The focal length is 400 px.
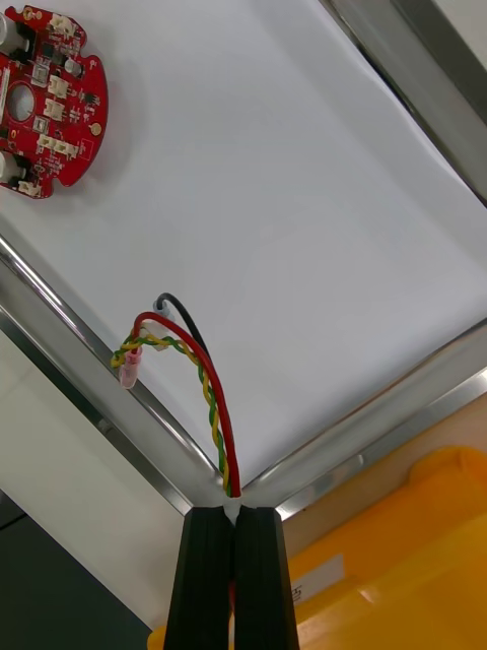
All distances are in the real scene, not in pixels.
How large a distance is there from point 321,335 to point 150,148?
140mm

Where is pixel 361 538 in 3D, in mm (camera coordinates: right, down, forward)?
(76, 128, 237)

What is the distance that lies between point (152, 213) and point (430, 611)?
318 millimetres

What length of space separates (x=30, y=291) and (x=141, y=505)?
166 mm

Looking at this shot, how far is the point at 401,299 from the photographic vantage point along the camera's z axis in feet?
0.71

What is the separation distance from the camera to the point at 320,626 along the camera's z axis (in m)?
0.21

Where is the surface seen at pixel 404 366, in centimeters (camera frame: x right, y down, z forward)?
(9.7, 2.4, 22.8)

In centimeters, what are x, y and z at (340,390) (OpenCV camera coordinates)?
(6.3, 3.9, 23.7)

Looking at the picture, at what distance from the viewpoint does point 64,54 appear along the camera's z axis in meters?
0.20

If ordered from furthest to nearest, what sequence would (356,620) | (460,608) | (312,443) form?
(460,608)
(312,443)
(356,620)

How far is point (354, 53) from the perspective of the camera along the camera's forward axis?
0.19 m

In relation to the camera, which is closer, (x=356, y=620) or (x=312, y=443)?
(x=356, y=620)

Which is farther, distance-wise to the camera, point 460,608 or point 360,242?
point 460,608

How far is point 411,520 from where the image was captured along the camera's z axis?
0.710 ft

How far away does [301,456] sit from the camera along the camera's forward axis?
24.5cm

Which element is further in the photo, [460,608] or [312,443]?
[460,608]

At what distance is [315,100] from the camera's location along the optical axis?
199 mm

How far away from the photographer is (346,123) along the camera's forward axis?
20.0 cm

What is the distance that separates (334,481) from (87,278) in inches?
7.35

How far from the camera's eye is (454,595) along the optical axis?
0.26 meters

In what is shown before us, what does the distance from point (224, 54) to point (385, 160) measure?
0.10 metres

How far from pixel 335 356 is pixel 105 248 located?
149 mm

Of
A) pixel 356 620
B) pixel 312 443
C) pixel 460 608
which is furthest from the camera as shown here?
pixel 460 608
